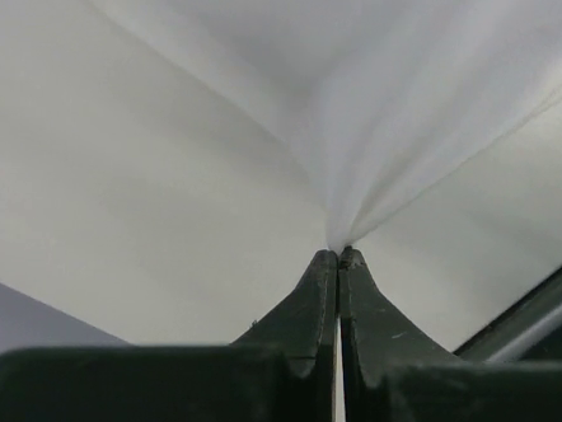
When the cloth at (343,122) and the spot at (392,5) are compared by distance to the camera, the closer is the spot at (392,5).
Comparing the spot at (204,84) with the spot at (361,345), the object at greater depth is the spot at (204,84).
Between the spot at (347,164) and the spot at (282,309), the one closer to the camera is the spot at (282,309).
The estimated depth of the spot at (120,223) from the camera is 30 cm.
The vector from the cloth at (343,122) to the spot at (179,18) has a length of 8 cm.
